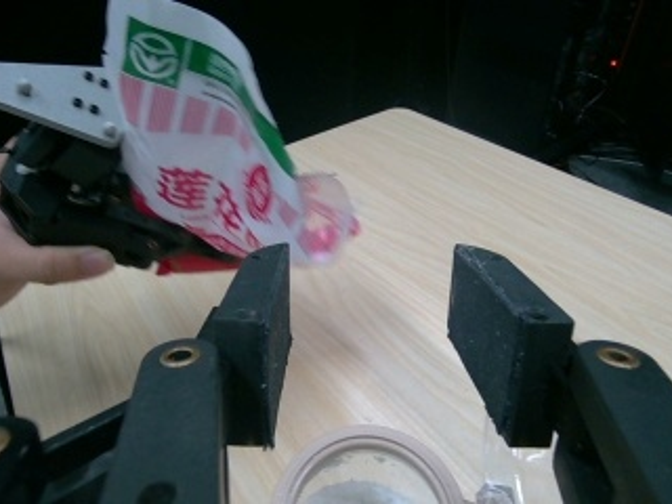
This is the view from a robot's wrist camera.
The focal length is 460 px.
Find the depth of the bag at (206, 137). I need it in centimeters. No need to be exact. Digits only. 20
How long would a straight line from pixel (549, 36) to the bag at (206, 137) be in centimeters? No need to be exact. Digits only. 152
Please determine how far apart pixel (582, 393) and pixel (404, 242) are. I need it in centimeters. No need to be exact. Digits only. 40
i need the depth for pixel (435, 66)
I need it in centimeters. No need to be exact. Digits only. 159
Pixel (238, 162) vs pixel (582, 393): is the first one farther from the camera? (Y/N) Y
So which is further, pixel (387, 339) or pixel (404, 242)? pixel (404, 242)
